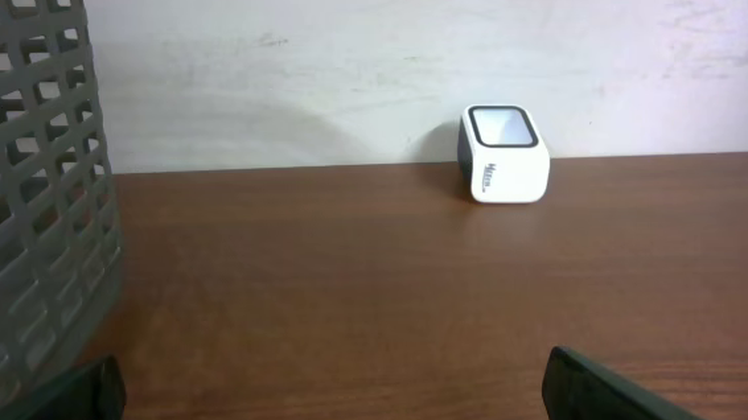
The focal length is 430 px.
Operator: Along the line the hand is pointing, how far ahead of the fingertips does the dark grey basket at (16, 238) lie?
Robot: 13.1 centimetres.
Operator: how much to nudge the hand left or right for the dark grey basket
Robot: Left: 17.4 centimetres.
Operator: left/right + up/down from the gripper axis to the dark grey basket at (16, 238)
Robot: Left: 17.4 centimetres, then down: 3.7 centimetres.
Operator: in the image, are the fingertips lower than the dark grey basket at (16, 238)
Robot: Yes.
